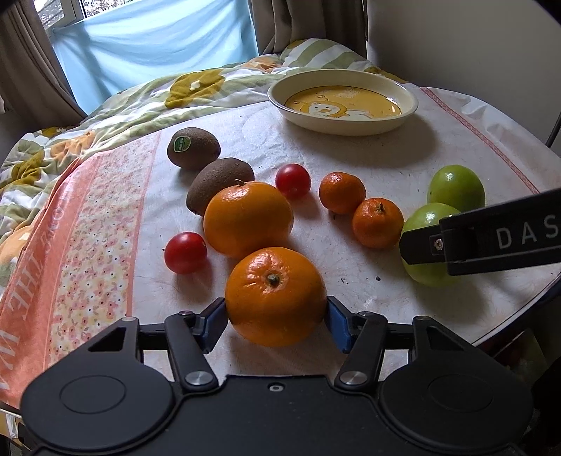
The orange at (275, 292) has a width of 5 cm.
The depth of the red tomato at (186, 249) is 18 cm.
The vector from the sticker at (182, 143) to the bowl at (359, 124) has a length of 19 cm.
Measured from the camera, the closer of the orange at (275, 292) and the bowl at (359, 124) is the orange.
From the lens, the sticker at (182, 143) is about 25 cm away.
